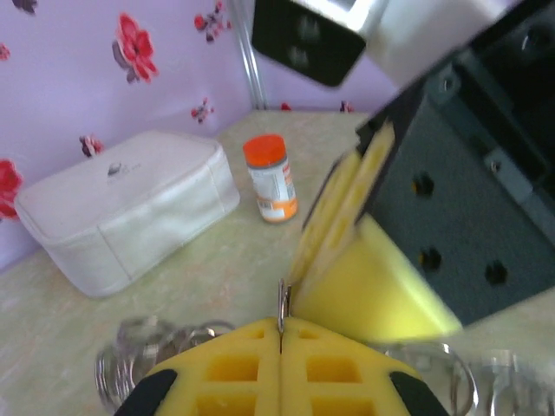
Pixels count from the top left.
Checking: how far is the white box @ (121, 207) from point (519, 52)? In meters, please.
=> 0.398m
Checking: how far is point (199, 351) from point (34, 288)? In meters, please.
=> 0.503m
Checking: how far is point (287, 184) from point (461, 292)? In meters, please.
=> 0.357m
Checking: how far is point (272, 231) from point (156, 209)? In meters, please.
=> 0.148m
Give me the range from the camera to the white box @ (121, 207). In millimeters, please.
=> 398mm
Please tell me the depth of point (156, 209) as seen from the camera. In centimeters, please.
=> 41.6cm
